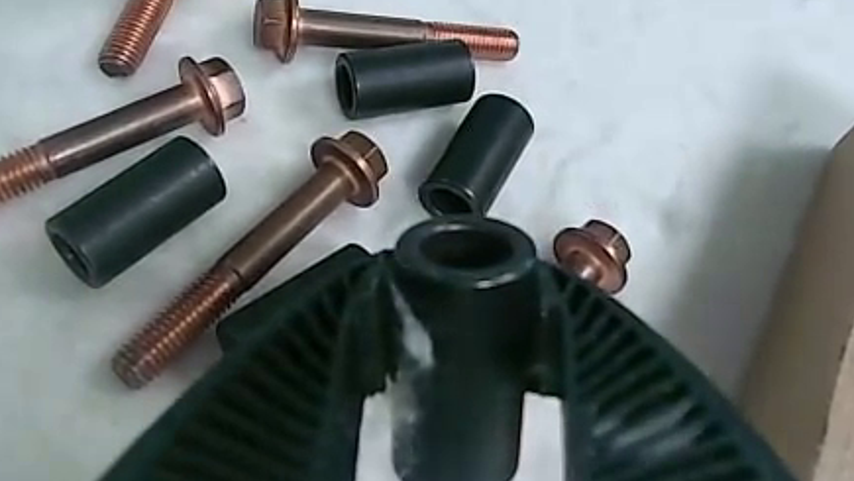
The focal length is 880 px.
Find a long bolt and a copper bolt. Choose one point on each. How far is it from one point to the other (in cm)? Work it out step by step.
Long bolt: pixel (207, 97), depth ≈ 20.9 cm
Copper bolt: pixel (285, 28), depth ≈ 22.8 cm
Offset in the image plane ≈ 2.3 cm
Depth offset = 22.8 − 20.9 = 1.9 cm
Total distance = √(offset in the image plane² + depth offset²) = √(2.3² + 1.9²) = 3.0 cm
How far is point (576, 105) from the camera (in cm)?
26.1
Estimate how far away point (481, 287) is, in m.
0.116
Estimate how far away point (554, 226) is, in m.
0.233
